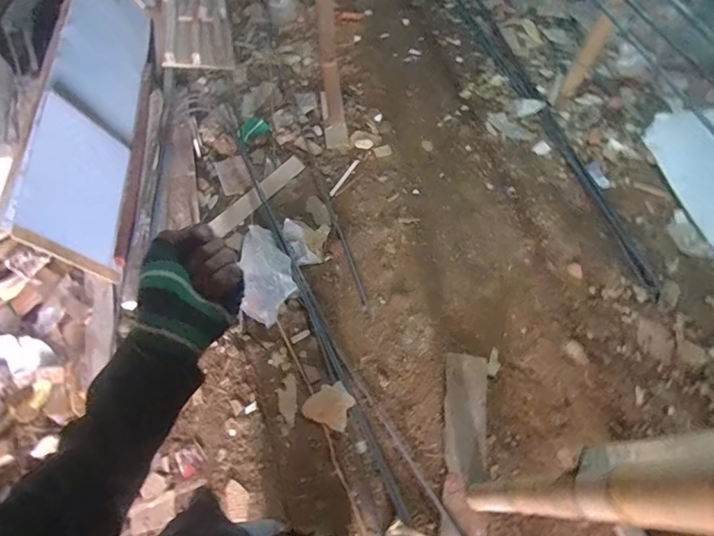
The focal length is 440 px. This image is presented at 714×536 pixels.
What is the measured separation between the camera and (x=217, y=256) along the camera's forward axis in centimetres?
43.8

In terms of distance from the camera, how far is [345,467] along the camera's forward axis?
50.94 inches

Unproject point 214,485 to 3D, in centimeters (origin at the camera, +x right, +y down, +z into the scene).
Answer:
(-41.6, 63.2, 129.2)

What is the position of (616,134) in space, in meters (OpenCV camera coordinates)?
(1.196, -0.615, 2.039)

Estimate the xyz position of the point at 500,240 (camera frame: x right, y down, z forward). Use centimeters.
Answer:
(55.2, -10.5, 170.1)

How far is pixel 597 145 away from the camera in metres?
1.996

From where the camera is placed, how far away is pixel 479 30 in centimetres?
243.5

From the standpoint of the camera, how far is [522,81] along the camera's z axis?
7.157ft

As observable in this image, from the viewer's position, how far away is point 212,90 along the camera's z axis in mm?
2173

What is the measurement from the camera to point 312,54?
2.271 metres

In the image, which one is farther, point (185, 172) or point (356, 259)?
point (185, 172)

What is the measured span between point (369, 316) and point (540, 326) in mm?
591

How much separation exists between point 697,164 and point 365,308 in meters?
1.608

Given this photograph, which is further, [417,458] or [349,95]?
[349,95]

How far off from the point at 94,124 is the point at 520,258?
5.660 feet

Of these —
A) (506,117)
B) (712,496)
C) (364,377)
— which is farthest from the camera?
(506,117)

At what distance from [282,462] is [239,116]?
1.537m

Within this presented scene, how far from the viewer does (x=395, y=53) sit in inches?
90.39

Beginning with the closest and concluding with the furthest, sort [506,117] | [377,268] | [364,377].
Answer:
[364,377] < [377,268] < [506,117]

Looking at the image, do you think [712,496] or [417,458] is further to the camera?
[417,458]

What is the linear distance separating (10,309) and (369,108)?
5.444 feet

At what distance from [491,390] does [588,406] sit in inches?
12.14

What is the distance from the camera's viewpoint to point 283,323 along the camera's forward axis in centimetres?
153.7
